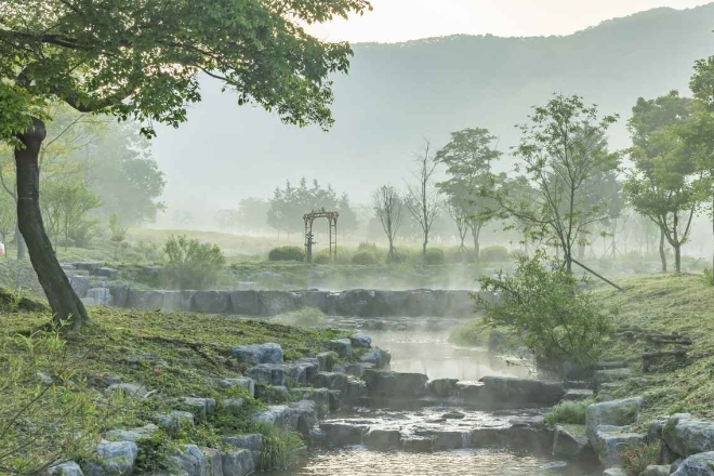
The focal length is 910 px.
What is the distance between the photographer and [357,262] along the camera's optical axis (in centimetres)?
4191

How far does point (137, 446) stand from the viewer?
8.23 meters

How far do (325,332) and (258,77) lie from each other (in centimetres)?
703

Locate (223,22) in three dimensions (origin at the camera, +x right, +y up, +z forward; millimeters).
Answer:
(-1682, 2716, 11356)

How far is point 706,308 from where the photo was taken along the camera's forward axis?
18.0m

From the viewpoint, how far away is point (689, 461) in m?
7.20

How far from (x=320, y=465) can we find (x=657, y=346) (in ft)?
21.1

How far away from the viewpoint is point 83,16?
12.3 m

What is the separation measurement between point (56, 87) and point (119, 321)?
4.26m

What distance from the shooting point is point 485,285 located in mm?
16239

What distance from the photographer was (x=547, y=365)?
15862mm

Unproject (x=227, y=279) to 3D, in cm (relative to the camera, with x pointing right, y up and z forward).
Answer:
(-478, -154, 3346)

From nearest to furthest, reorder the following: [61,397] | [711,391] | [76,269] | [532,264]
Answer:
[61,397] → [711,391] → [532,264] → [76,269]

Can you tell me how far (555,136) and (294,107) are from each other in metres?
11.6

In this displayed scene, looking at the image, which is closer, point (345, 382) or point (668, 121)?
point (345, 382)

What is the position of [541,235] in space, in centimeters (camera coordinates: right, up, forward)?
(416, 6, 2064)

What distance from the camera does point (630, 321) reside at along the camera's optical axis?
18830 mm

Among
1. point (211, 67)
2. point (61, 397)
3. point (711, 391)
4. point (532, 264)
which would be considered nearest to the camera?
point (61, 397)

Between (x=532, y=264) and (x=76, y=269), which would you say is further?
(x=76, y=269)

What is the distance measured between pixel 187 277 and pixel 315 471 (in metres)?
22.5

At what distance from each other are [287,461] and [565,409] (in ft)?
12.8

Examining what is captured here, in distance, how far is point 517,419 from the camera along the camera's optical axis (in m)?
12.6

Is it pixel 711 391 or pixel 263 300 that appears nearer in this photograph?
pixel 711 391
